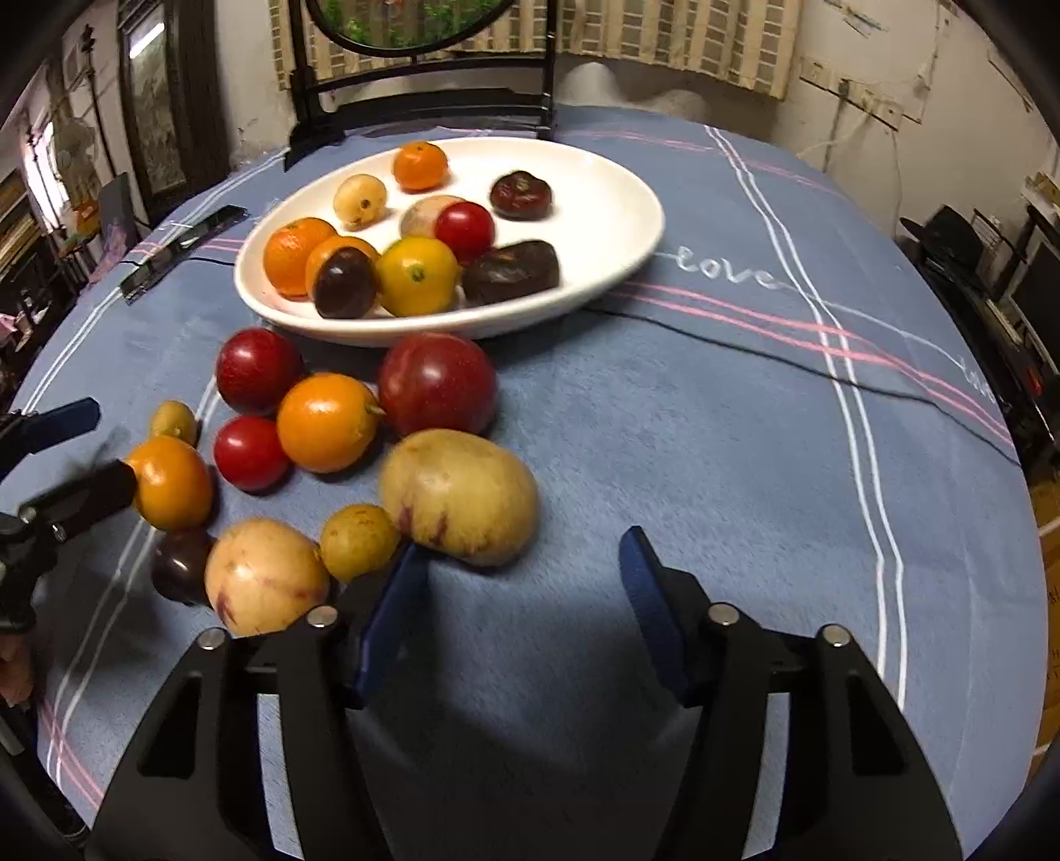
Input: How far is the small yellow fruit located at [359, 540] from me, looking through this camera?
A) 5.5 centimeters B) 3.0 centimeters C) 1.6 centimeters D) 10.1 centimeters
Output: D
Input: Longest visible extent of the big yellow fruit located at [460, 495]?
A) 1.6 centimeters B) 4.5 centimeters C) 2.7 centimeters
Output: B
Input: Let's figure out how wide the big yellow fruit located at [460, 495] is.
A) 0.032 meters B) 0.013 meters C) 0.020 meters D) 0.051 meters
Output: A
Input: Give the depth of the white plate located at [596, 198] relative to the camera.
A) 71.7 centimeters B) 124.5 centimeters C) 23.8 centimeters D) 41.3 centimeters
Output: C
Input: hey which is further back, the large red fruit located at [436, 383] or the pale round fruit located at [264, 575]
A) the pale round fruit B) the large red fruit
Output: B
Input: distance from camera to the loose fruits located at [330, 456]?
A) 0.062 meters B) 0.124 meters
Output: B
